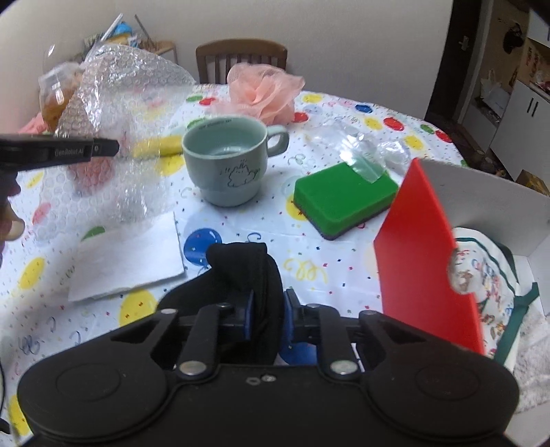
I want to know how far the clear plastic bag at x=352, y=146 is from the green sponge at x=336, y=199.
89mm

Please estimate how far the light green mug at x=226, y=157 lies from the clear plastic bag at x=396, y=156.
231mm

